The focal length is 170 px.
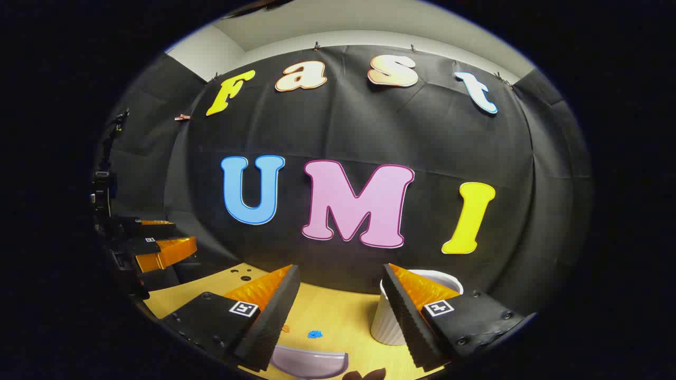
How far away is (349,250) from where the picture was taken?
56.8 cm

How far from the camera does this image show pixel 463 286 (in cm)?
48.5

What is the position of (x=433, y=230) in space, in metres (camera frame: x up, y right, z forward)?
(-0.138, 0.315, 0.487)

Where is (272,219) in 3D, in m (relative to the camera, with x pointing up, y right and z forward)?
(-0.113, -0.259, 0.619)

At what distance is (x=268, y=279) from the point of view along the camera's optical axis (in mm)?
114

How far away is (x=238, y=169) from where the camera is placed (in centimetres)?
61.7

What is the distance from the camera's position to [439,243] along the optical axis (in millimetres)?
486

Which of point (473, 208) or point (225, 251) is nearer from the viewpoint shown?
point (473, 208)

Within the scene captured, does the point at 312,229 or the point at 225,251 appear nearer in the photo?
the point at 312,229

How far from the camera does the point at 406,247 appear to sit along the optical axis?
0.52 m

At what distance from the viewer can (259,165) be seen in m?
0.59

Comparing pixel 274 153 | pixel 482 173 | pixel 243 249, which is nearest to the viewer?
pixel 482 173

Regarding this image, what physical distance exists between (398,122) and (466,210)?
1.325 feet

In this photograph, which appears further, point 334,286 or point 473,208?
point 334,286

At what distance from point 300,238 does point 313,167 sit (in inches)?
11.90

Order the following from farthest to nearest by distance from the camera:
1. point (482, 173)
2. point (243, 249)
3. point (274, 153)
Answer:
1. point (243, 249)
2. point (274, 153)
3. point (482, 173)

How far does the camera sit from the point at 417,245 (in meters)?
0.51

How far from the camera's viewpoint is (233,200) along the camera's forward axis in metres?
0.65

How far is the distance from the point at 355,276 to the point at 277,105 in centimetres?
84.1

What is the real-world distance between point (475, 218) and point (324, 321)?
0.66 m

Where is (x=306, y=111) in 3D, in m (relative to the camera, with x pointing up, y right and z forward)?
(0.347, -0.120, 0.540)

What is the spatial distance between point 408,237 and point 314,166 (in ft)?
1.35

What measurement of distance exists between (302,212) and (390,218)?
0.30m
